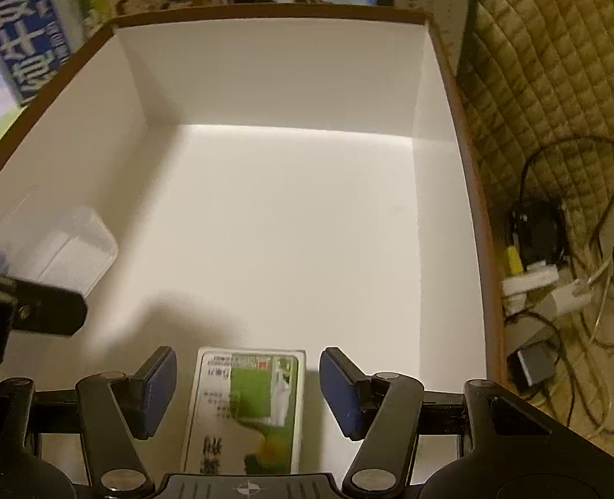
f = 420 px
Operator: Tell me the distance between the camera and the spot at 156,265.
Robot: About 11.2 in
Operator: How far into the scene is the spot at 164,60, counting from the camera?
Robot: About 12.3 in
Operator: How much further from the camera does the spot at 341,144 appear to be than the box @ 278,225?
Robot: About 1.8 in
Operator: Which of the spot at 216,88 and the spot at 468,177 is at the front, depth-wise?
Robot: The spot at 468,177
